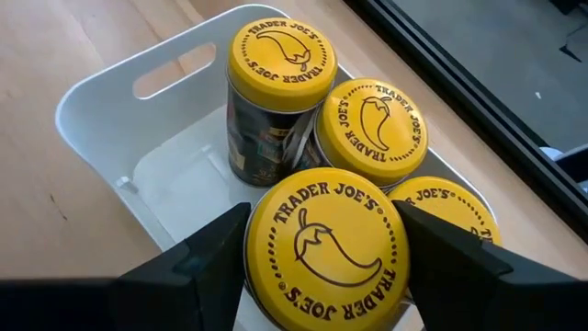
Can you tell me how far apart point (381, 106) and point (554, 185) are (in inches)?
9.04

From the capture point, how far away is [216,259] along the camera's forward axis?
66mm

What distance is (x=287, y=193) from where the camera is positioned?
86mm

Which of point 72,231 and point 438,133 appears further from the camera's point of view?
point 438,133

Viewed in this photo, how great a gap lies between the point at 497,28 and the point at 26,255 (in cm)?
223.7

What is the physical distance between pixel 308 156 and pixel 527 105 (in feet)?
6.11

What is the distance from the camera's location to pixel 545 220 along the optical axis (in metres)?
0.25

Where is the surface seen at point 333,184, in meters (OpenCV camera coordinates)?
(0.012, 0.006, 0.088)

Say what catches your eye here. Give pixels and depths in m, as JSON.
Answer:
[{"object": "white plastic tray", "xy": [96, 105], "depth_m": 0.150}, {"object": "yellow-lidded round spice jar", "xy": [327, 247], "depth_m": 0.081}]

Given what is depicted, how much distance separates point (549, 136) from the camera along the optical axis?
147.4cm

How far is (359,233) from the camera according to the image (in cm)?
8.4

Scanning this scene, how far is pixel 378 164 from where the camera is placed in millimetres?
115

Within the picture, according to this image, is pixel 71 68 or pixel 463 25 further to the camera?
pixel 463 25

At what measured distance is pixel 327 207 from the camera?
85 mm

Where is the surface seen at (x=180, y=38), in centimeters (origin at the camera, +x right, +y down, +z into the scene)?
(-6.2, -6.9, 16.2)

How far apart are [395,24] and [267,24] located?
0.695 feet

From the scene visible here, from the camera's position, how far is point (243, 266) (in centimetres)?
8.4

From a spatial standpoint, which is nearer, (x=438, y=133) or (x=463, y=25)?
(x=438, y=133)
